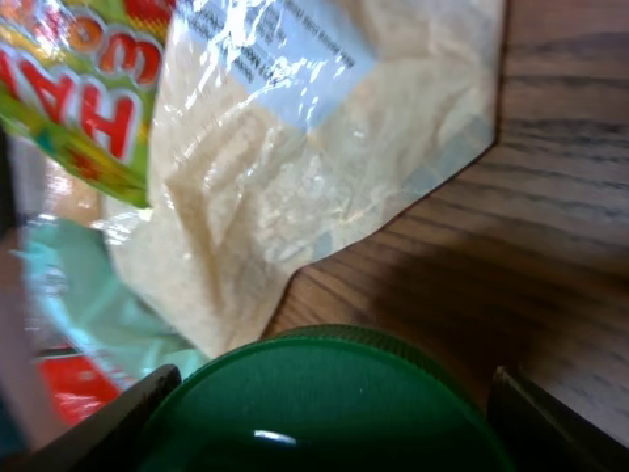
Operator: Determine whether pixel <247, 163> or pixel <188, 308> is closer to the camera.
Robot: Pixel <247, 163>.
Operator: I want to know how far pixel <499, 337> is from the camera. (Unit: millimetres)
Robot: 130 millimeters.
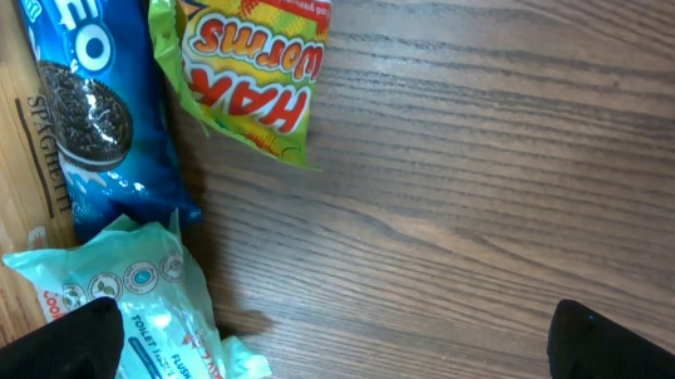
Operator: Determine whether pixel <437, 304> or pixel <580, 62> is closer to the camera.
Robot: Pixel <580, 62>.
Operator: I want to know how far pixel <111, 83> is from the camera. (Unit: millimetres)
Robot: 162 millimeters.
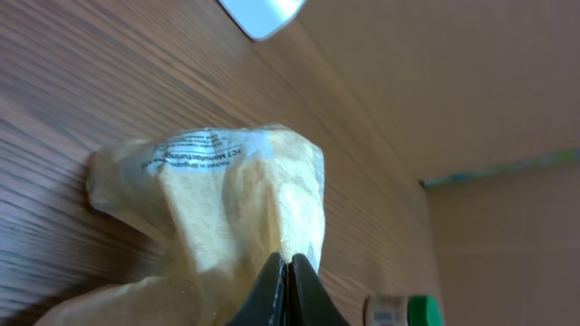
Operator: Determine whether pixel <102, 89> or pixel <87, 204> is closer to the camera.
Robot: Pixel <87, 204>.
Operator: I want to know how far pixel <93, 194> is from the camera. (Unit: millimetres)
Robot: 171 millimeters.
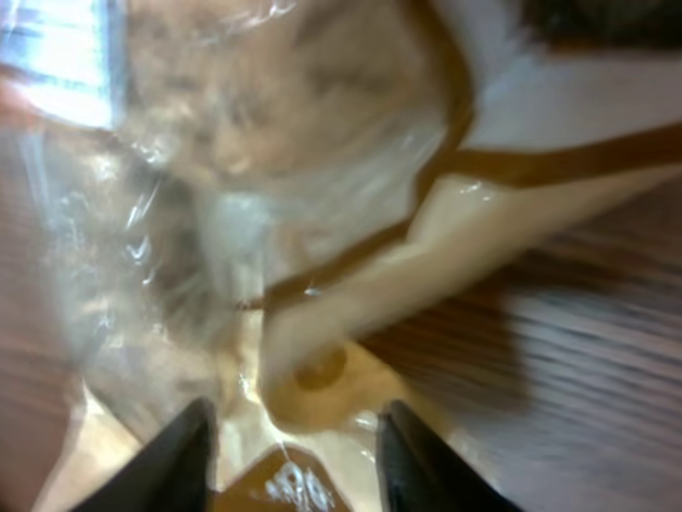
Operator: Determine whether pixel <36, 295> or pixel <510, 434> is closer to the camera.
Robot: Pixel <510, 434>.
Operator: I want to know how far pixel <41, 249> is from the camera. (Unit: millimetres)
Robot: 174 millimeters.
